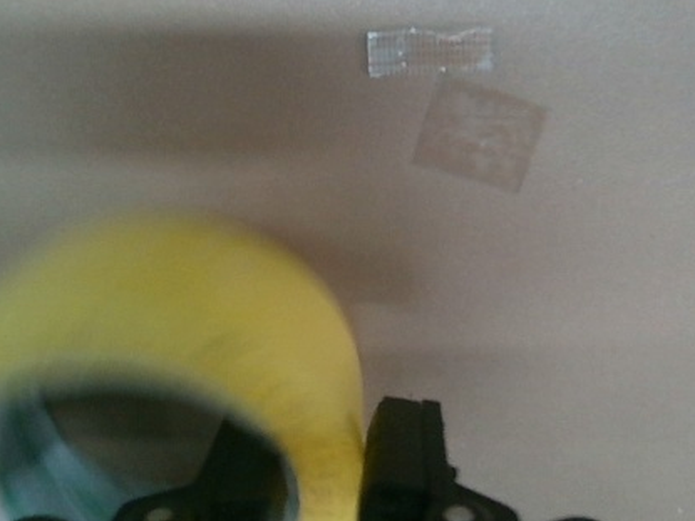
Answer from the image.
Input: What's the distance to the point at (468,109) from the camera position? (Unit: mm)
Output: 160 mm.
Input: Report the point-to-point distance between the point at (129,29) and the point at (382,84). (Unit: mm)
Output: 61 mm.
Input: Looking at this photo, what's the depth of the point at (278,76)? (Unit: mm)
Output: 157 mm.
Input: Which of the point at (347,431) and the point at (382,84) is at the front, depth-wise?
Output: The point at (347,431).
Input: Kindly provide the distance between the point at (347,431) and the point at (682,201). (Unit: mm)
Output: 109 mm.
